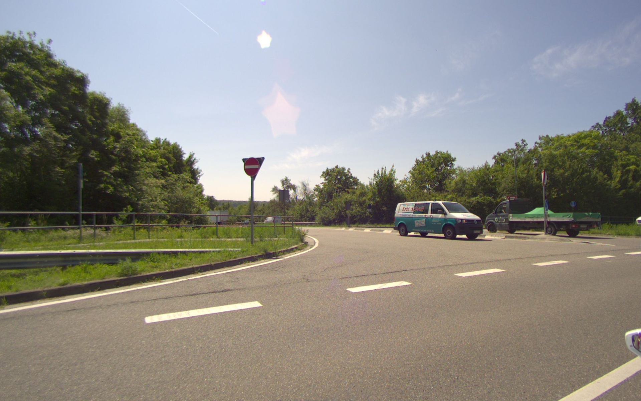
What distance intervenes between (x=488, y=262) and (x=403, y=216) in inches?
432

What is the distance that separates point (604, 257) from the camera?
9.48m

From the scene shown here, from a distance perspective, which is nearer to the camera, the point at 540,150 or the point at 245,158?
the point at 245,158

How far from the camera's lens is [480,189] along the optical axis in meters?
38.3

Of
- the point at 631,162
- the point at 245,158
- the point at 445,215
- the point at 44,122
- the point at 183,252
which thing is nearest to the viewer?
the point at 183,252

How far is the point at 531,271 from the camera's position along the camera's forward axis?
721cm

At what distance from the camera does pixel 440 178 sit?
151 feet

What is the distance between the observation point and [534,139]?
44.4 meters

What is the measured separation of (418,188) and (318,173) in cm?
2002

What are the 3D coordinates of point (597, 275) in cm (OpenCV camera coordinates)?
(591, 151, 708)

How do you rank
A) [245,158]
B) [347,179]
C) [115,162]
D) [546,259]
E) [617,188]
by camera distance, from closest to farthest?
[546,259]
[245,158]
[115,162]
[617,188]
[347,179]

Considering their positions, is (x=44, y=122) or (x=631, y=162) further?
(x=631, y=162)

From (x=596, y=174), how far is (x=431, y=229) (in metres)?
30.1

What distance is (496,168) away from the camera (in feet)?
127

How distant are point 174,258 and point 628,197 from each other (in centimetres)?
4735

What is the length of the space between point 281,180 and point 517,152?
45.8 meters

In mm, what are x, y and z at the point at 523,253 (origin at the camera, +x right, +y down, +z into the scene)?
(6014, 1467, 9870)

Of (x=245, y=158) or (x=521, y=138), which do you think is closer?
(x=245, y=158)

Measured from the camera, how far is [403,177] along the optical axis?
147 ft

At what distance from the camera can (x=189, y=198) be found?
32133 mm

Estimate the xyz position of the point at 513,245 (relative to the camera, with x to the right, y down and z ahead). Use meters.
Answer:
(7.05, 1.49, 12.16)

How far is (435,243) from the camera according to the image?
41.5ft

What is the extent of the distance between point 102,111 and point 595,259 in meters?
30.2
